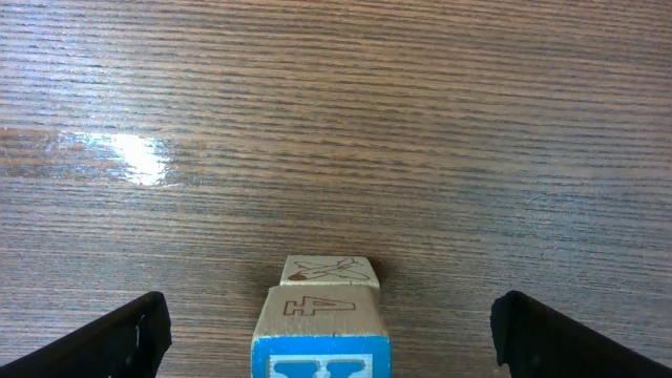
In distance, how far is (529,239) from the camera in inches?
5.34

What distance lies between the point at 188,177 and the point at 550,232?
0.143 metres

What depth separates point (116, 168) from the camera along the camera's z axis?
126 mm

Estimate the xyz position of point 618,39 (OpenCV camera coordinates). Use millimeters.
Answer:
(110, -59, 132)

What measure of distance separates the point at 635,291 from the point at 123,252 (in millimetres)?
205

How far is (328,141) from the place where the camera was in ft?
0.423

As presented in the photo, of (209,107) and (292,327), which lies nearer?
(292,327)

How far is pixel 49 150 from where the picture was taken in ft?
0.407

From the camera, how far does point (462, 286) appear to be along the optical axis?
0.135 meters

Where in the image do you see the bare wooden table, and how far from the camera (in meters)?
(336,125), 0.129 meters

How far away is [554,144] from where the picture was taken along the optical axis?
133mm

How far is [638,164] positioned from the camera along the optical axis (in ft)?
0.445

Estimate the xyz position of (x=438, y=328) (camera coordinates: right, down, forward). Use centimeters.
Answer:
(4.1, 5.6, 13.6)

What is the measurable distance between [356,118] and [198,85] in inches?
2.34

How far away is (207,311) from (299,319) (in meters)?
0.064

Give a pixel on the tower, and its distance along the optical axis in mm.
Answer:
(319, 328), 80 mm

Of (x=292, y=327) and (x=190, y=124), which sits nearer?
(x=292, y=327)

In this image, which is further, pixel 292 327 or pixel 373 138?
pixel 373 138

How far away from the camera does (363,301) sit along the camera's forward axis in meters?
0.093
